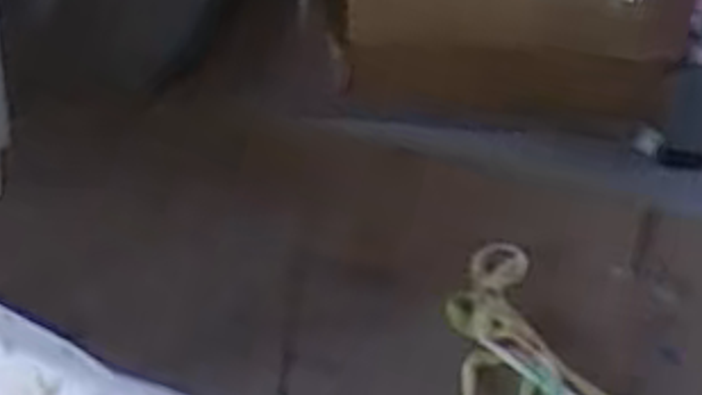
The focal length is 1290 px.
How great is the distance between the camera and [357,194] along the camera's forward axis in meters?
1.776

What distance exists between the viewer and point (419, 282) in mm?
1709

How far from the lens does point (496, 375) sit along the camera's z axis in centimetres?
150.1

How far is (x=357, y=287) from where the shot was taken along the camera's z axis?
1754 millimetres

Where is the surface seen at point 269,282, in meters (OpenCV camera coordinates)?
(-0.116, 0.121, 1.823)

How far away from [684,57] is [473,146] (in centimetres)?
32.9

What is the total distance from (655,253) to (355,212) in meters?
0.402

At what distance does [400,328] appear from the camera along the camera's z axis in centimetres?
170.5

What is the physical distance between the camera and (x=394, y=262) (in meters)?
1.728

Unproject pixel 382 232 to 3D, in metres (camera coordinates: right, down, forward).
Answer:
(0.043, 0.048, 1.749)

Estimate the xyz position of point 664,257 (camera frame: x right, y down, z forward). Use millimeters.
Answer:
(402, 78, 1660)

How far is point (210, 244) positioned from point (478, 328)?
49.4cm

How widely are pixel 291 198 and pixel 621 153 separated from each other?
1.567ft

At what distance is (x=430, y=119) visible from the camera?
79.17 inches

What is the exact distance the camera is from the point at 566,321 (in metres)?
1.683

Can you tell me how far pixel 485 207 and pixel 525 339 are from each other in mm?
239

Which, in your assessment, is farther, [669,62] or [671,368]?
[669,62]

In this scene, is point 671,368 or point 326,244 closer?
point 671,368

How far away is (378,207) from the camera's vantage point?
176.0cm

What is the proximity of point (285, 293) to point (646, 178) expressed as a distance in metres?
0.545
